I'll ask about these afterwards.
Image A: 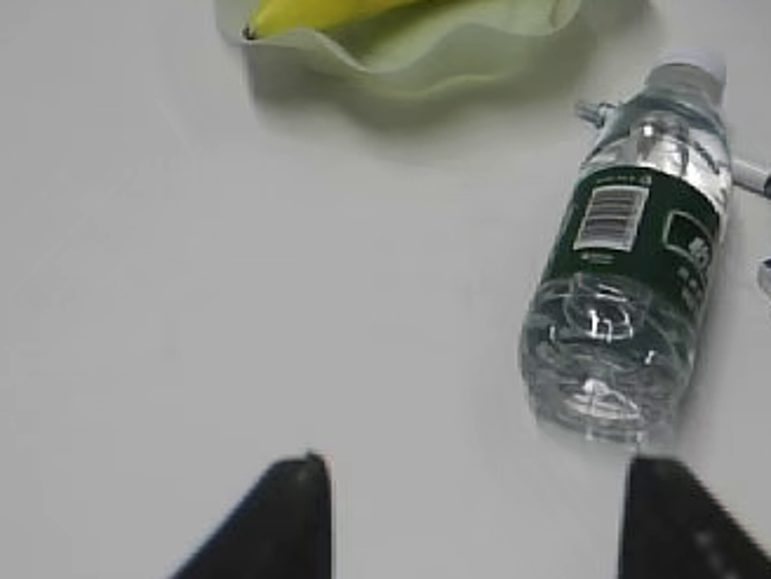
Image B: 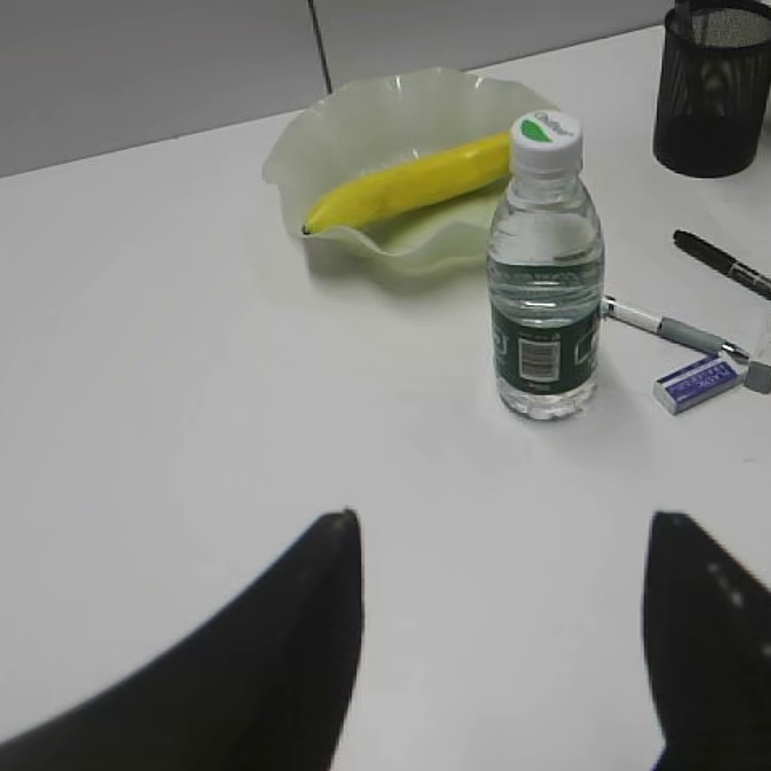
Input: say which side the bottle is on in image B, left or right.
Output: Right.
